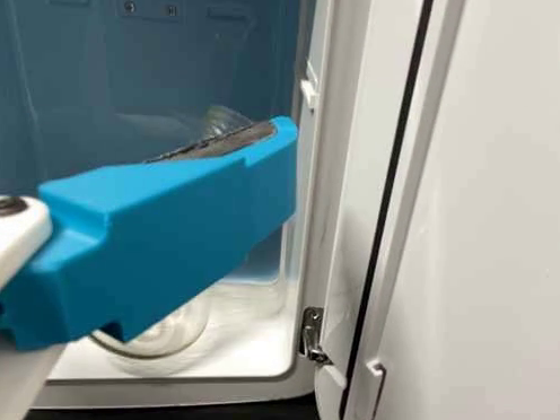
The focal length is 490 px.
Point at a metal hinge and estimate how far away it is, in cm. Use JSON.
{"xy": [311, 349], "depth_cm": 25.9}
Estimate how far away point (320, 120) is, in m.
0.211
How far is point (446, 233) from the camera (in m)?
0.172
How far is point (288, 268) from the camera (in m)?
0.307
